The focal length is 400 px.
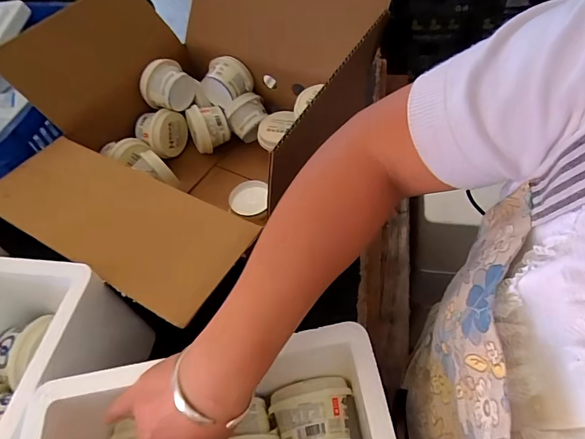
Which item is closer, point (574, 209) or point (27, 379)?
point (574, 209)

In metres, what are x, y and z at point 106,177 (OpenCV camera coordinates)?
(-0.239, -0.057, 0.530)

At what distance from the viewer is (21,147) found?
1.937 ft

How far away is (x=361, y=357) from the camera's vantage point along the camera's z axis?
0.34 m

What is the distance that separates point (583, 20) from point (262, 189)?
0.46 metres

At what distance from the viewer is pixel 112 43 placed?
0.65m

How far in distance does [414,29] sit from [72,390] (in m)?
1.06

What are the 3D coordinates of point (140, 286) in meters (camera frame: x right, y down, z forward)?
(-0.156, 0.067, 0.432)

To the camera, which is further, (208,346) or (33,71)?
(33,71)

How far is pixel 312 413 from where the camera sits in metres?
0.40

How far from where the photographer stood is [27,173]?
562 mm

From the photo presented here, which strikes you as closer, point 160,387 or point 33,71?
point 160,387

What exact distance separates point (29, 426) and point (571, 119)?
44.3 centimetres

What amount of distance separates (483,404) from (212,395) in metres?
0.17

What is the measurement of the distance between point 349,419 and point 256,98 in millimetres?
508

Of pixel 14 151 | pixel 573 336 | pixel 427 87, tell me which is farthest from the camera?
pixel 14 151

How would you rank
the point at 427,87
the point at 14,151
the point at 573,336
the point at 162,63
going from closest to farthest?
1. the point at 573,336
2. the point at 427,87
3. the point at 14,151
4. the point at 162,63

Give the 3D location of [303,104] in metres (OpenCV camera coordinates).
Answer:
(0.017, -0.173, 0.583)

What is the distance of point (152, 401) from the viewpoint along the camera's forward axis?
31.5 centimetres

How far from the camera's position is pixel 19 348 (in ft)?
1.58

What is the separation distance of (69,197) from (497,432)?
51.6cm

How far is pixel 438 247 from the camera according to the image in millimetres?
853

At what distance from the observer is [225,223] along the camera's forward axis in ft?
1.56
